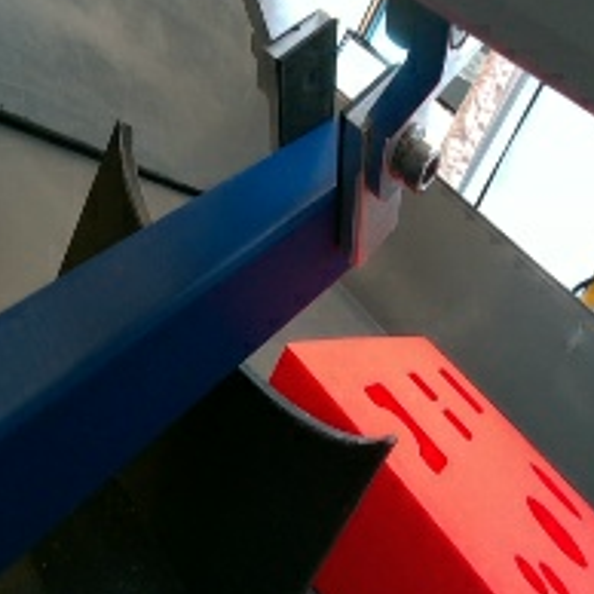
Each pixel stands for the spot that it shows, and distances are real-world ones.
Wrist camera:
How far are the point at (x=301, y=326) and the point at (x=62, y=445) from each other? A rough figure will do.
about 12 inches
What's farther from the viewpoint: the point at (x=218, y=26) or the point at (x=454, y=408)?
the point at (x=218, y=26)
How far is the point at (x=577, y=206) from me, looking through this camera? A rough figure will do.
about 29 inches
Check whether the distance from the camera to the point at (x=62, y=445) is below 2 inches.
no
